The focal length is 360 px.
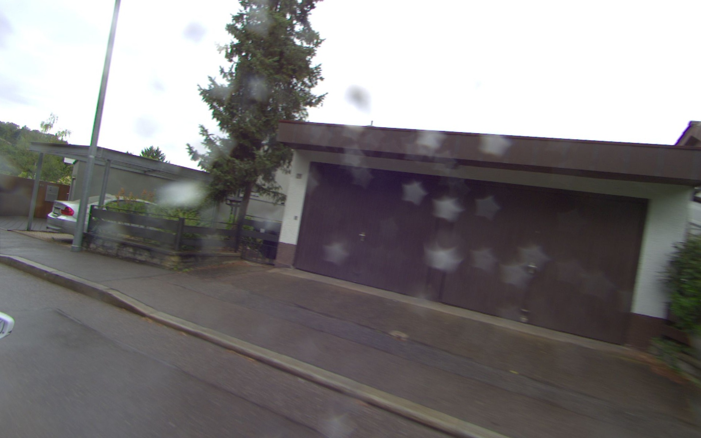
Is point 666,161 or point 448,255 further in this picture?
point 448,255

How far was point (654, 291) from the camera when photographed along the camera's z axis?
219 inches

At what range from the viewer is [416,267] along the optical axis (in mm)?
6866

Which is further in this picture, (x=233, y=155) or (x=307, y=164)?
(x=233, y=155)

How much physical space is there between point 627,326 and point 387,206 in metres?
4.34

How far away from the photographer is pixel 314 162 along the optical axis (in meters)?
7.78

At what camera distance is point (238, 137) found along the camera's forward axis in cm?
811

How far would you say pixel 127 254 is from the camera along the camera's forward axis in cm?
754

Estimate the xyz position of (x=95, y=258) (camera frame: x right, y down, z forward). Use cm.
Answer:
(-542, 61, 759)

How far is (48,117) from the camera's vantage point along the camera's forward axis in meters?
50.6

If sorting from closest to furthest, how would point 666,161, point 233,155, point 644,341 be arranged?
1. point 666,161
2. point 644,341
3. point 233,155

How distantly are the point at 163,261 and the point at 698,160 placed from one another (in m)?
8.73

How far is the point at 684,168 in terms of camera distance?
4.98 m

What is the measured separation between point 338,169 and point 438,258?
2.72 m

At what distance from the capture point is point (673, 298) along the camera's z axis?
5265 millimetres

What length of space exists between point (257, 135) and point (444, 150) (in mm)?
4236

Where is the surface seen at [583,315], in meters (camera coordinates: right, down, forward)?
(3.77, 1.35, 5.87)

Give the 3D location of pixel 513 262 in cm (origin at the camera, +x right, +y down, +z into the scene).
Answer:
(281, 57, 628)

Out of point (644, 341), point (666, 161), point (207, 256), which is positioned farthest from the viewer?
point (207, 256)

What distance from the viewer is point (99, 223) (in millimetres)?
8363

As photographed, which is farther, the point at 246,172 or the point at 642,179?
the point at 246,172

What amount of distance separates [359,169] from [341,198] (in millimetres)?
667

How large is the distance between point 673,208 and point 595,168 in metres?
1.44
